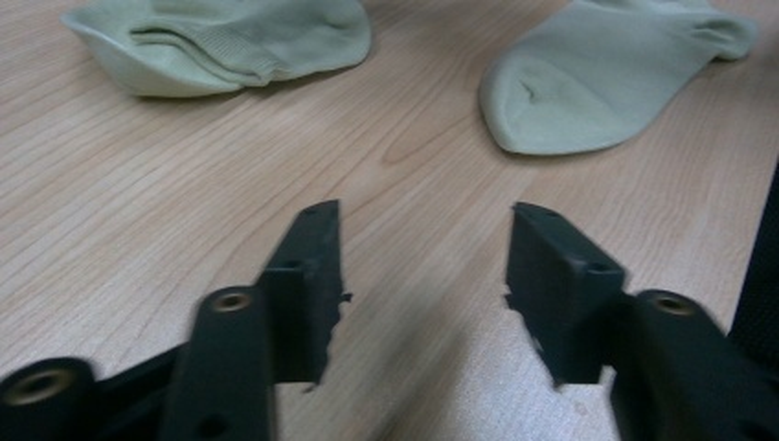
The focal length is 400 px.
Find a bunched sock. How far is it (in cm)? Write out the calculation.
Location: (219, 46)
Endpoints: (90, 48), (368, 48)
Size in pixels = 368 - 90 = 278 px
Real size: about 10.6 cm
Distance = focal length * real size / size in pixels = 400 * 10.6 / 278 = 15.3 cm
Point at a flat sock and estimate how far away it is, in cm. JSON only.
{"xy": [605, 74], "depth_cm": 19.3}
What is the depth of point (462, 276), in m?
0.13
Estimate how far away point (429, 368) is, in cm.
11.1
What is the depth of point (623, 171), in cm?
16.1
